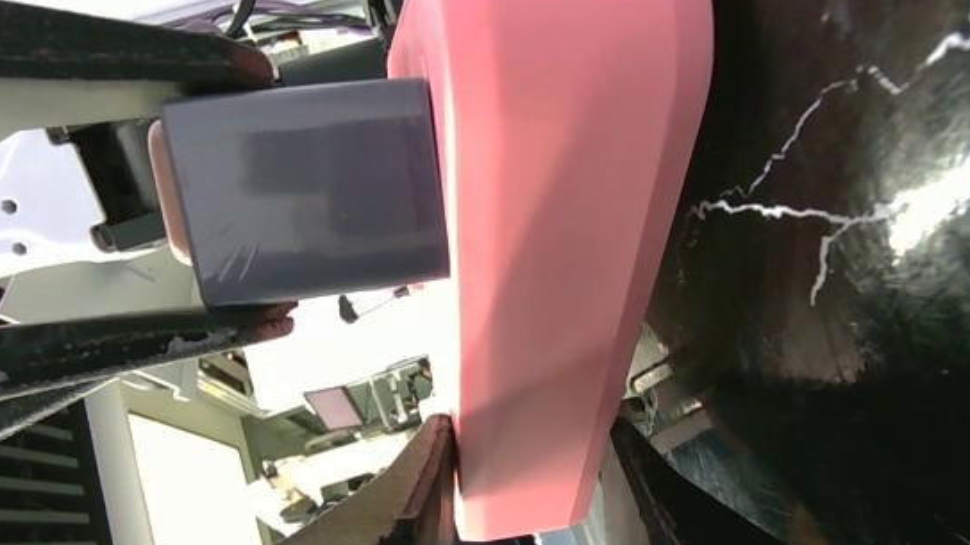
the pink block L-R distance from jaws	Right: 0.4 centimeters
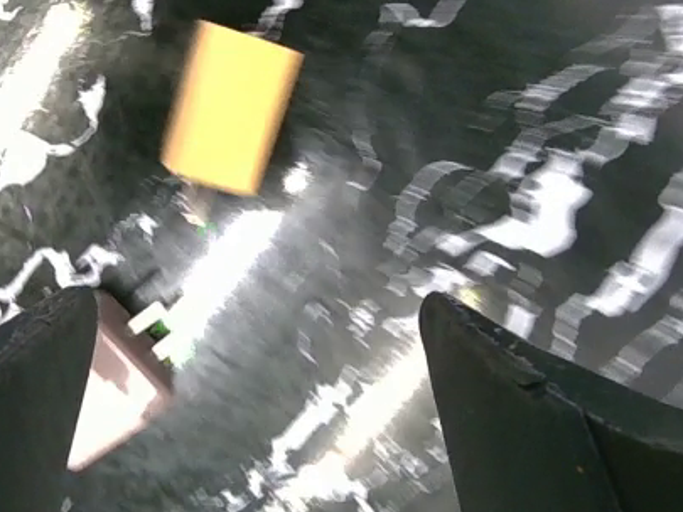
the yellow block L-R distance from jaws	Left: 0.7 centimeters
